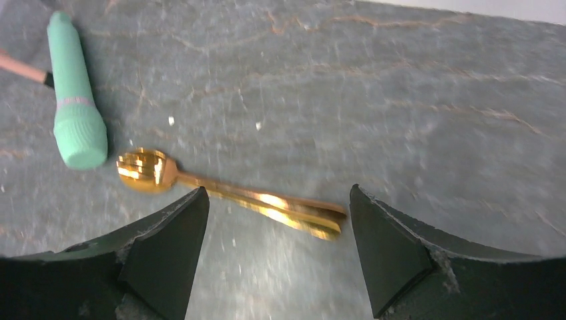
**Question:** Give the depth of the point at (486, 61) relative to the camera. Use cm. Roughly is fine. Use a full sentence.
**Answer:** From the look of it, the point at (486, 61) is 18 centimetres from the camera.

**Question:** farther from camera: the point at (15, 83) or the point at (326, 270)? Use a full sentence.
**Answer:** Of the point at (15, 83) and the point at (326, 270), the one sitting further away is the point at (15, 83).

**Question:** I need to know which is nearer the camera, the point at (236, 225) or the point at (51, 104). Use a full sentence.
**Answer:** Of the two, the point at (236, 225) and the point at (51, 104), the one nearest the camera is the point at (236, 225).

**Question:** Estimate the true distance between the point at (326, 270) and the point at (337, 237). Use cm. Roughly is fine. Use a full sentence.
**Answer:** Taking depth into account, the point at (326, 270) and the point at (337, 237) are 2 centimetres apart.

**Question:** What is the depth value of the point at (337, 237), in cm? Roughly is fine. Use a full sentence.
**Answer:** The point at (337, 237) appears at a camera distance of 20 centimetres.

